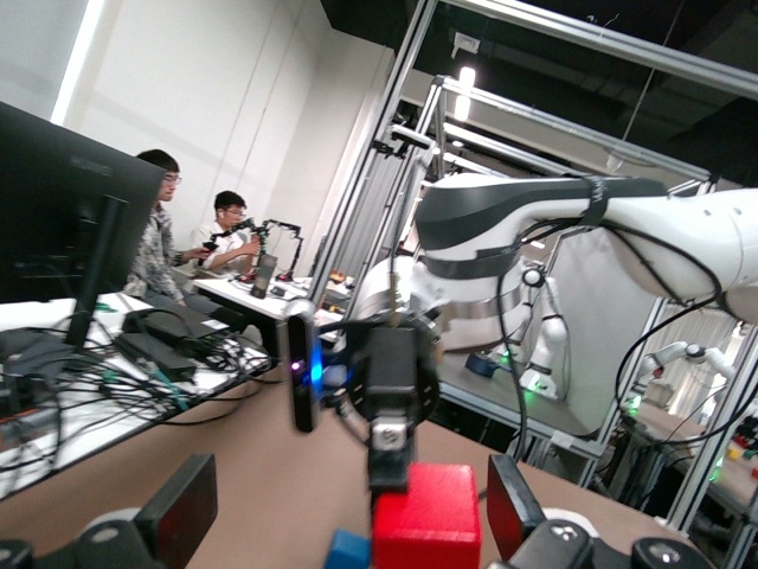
Wrist image vertical direction from the tool axis for the red block at [428, 526]:
down
the red block at [428, 526] forward distance from tips along the gripper's axis (cm):
9.2
lateral correction for the red block at [428, 526]:
right
